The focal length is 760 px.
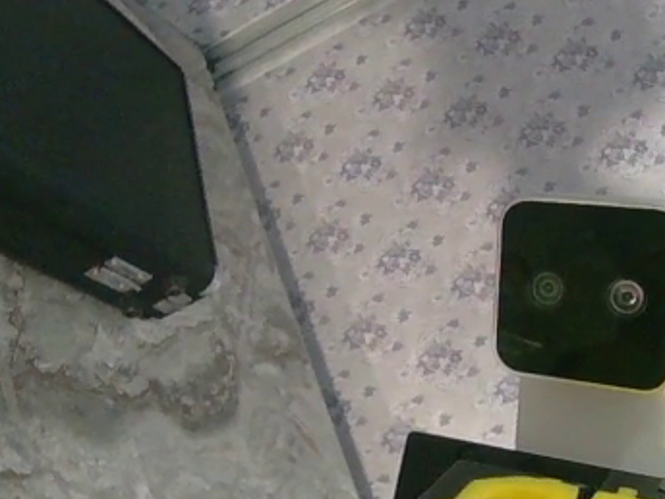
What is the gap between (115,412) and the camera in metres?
0.464

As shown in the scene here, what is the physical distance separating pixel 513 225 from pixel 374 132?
0.687 metres

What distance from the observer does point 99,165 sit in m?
0.444

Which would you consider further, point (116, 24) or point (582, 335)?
point (116, 24)

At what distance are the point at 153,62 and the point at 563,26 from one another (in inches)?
17.28

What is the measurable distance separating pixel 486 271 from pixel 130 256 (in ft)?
1.368

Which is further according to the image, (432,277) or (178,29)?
(178,29)

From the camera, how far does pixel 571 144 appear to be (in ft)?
2.479

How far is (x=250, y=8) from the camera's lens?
2.866 feet

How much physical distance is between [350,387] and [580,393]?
0.632 metres

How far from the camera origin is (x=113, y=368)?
0.481 m

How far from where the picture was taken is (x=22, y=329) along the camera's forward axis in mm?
431

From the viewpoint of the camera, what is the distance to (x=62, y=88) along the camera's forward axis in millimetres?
446

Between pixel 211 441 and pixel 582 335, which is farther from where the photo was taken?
pixel 211 441

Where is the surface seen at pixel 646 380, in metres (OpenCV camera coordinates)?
(0.070, 0.029, 0.162)

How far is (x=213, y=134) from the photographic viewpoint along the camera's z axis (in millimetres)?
779

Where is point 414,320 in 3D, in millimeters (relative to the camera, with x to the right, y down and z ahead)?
(87, 74, 792)

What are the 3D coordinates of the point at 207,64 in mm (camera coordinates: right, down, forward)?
(-142, -215, 917)

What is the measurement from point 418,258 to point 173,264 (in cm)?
38.0

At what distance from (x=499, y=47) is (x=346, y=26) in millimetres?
185

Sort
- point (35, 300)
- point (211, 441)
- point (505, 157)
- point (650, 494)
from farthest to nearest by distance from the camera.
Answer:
point (505, 157), point (211, 441), point (35, 300), point (650, 494)

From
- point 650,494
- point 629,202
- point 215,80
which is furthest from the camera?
point 215,80

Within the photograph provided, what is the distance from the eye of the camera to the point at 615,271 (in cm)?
16.3
